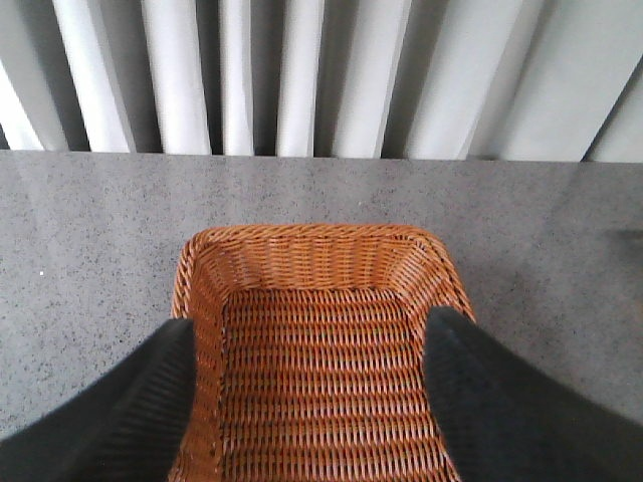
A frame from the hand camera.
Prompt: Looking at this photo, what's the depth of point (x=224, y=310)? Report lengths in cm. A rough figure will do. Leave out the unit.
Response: 46

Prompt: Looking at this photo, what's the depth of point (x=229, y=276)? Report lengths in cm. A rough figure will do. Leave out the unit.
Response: 47

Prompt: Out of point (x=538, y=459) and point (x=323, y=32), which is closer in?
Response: point (x=538, y=459)

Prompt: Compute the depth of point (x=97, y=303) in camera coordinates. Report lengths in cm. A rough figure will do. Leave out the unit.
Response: 46

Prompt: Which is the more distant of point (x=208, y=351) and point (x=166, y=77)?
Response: point (x=166, y=77)

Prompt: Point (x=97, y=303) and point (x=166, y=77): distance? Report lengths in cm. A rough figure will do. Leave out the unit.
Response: 27

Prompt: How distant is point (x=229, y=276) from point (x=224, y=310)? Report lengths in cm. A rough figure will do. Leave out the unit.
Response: 3

